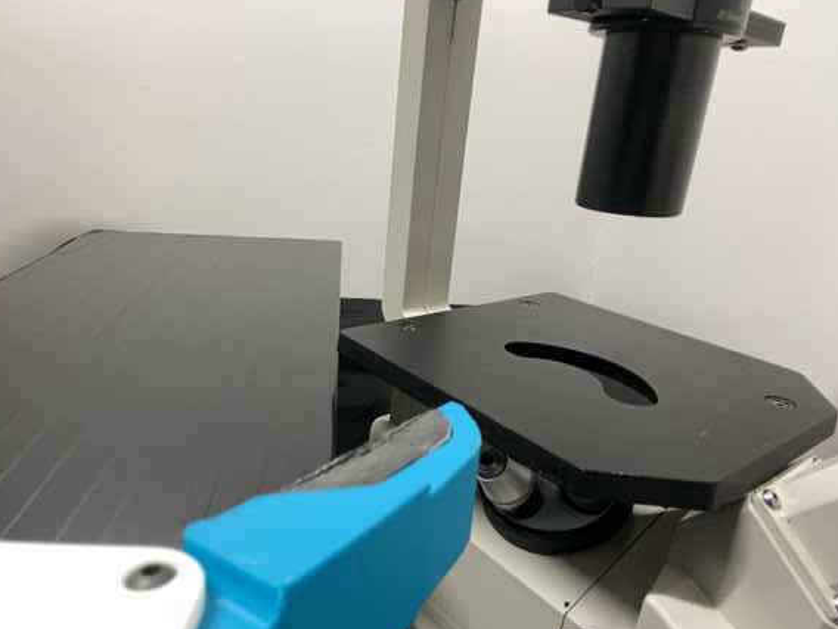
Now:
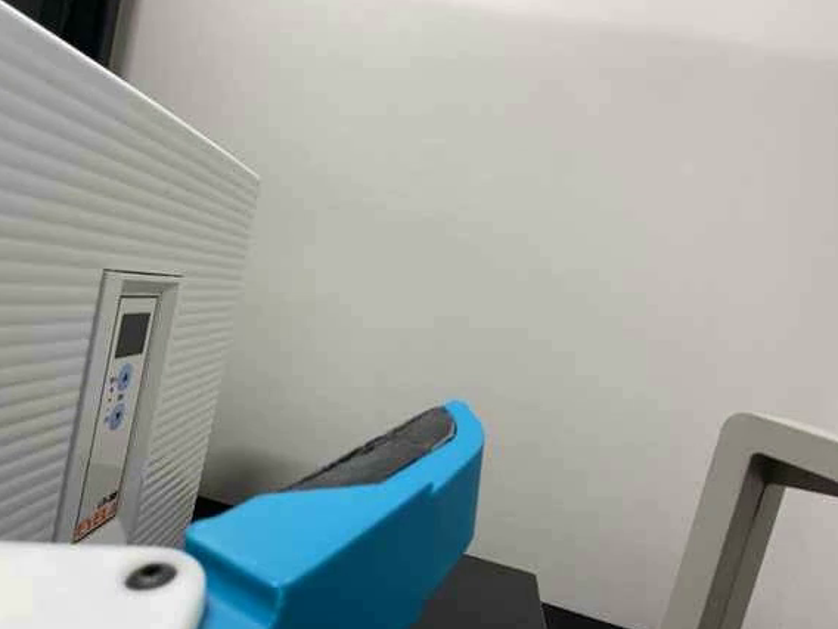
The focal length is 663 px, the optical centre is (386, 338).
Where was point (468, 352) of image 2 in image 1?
[259, 59]
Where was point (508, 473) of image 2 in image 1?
[327, 184]
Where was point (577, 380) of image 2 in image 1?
[377, 69]
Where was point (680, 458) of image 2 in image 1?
[486, 132]
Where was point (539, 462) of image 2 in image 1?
[355, 166]
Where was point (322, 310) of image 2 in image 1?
[84, 39]
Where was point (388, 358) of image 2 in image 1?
[175, 82]
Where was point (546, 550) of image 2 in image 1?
[378, 251]
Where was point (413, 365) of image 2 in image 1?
[204, 86]
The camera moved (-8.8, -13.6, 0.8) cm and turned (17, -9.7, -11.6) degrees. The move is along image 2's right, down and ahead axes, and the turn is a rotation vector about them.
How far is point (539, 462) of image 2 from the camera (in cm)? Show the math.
In image 1: (355, 166)
Lens distortion: small
Without the rotation = (355, 166) rotated by (-17, 9.7, 11.6) degrees = (482, 374)
Disparity in y = 374 − 462 = -88 px
Pixels from centre = 374 − 338 = 36 px
Depth = (focal length × move down − pixels from centre × move ahead) / disparity = (663 × (-13.6) − 36 × 0.8) / (-88) = (-9016.8 − 28.8) / (-88) = -9045.6 / (-88) = 102.8 cm
